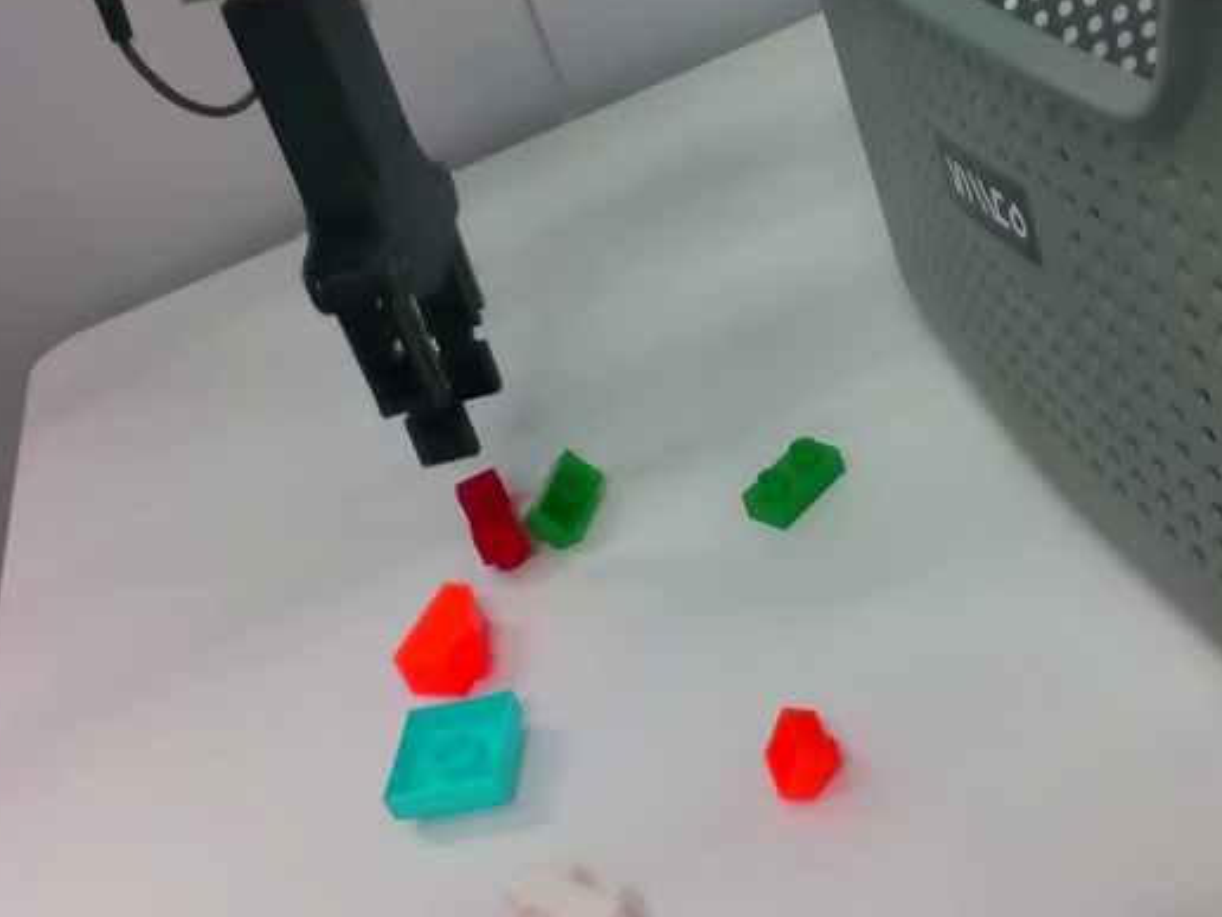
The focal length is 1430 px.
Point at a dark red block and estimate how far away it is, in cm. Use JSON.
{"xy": [491, 515], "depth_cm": 46.7}
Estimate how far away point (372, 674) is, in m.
0.446
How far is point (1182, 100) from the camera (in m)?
0.239
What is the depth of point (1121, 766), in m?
0.335
